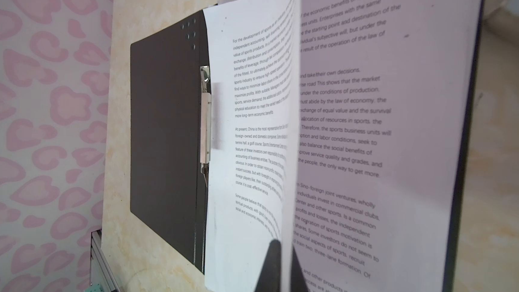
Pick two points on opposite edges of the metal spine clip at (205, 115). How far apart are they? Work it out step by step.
True size ~ 13.4 cm
Opposite edges: (205, 66), (205, 184)
Size in pixels = 184 - 66 = 118 px
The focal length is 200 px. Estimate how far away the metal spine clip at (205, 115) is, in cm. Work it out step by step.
Distance from the camera = focal length * true size / size in pixels = 200 * 13.4 / 118 = 22.7 cm
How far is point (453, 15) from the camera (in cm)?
11.0
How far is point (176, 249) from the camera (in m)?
0.297
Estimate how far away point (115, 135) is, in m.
0.458
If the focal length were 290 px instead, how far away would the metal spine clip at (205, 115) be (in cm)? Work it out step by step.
Distance from the camera = focal length * true size / size in pixels = 290 * 13.4 / 118 = 32.9 cm
